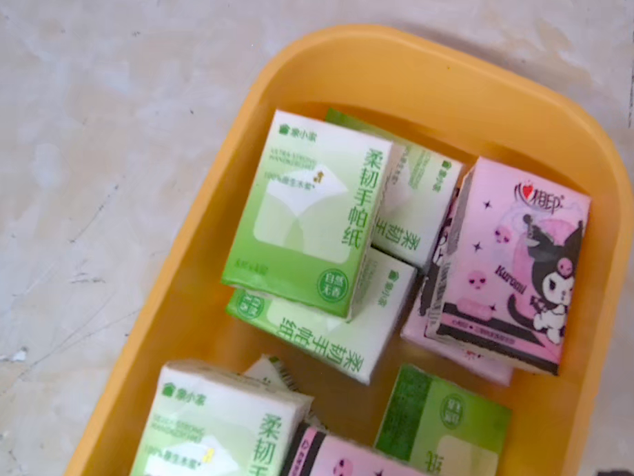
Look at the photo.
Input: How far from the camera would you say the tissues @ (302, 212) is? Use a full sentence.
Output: From where the picture was taken, the tissues @ (302, 212) is about 19.5 cm away.
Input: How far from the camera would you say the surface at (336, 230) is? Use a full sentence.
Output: From where the picture was taken, the surface at (336, 230) is about 19.2 cm away.
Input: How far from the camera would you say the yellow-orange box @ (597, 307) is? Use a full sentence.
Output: From where the picture was taken, the yellow-orange box @ (597, 307) is about 17.1 cm away.
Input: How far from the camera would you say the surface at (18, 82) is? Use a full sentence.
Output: From where the picture was taken, the surface at (18, 82) is about 29.0 cm away.
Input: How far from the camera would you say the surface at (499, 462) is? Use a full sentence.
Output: From where the picture was taken, the surface at (499, 462) is about 19.4 cm away.
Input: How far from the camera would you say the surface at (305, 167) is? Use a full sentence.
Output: From where the picture was taken, the surface at (305, 167) is about 20.0 cm away.
